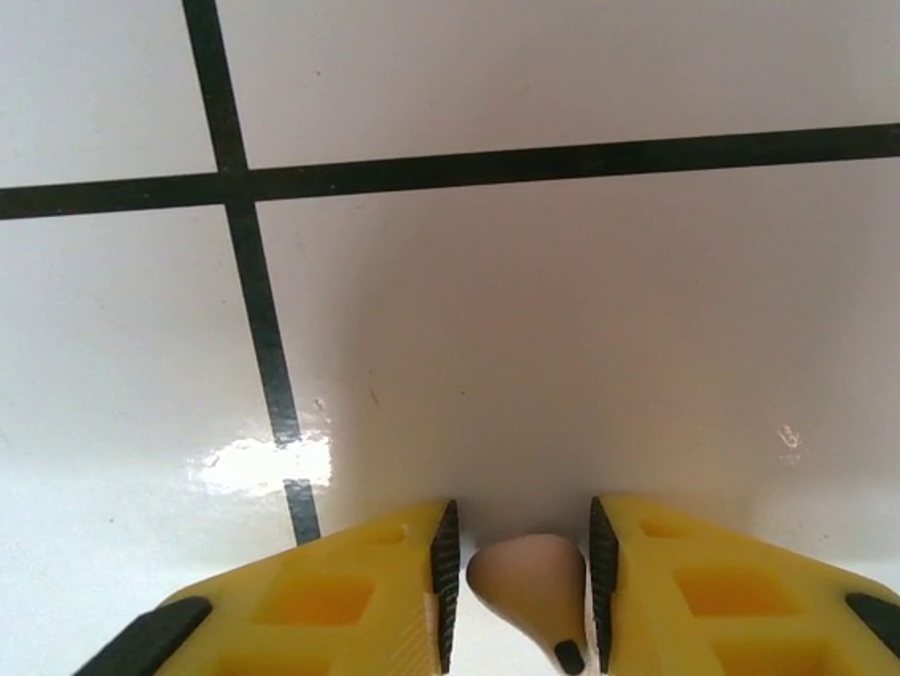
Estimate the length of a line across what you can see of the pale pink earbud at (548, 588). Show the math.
Physical size ≈ 1.3 cm
Edge pixels: (516, 626), (580, 552)
Size in the image = √((580 - 516)² + (626 - 552)²) = 98 px
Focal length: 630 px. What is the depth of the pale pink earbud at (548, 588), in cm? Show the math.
Distance from the camera = focal length · physical size / size in the image = 630 · 1.3 / 98 = 8.4 cm
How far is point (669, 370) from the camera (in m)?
0.085
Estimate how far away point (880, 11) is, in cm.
7.1
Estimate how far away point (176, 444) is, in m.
0.090
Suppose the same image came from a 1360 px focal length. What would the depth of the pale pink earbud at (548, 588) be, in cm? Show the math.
Distance from the camera = focal length · physical size / size in the image = 1360 · 1.3 / 98 = 18.0 cm
